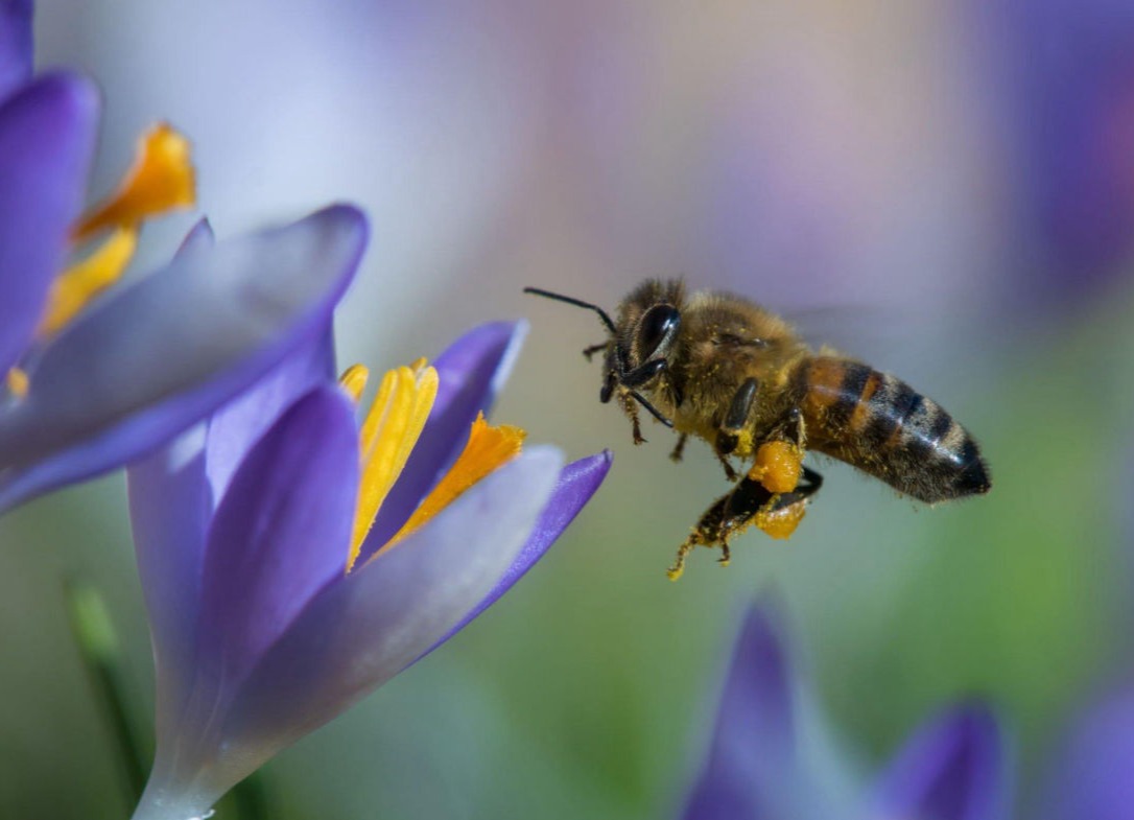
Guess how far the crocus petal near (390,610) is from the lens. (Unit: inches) 3.4 in
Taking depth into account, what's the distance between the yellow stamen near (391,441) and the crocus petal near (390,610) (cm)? 1.1 cm
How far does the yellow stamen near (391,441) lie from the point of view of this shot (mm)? 95 mm
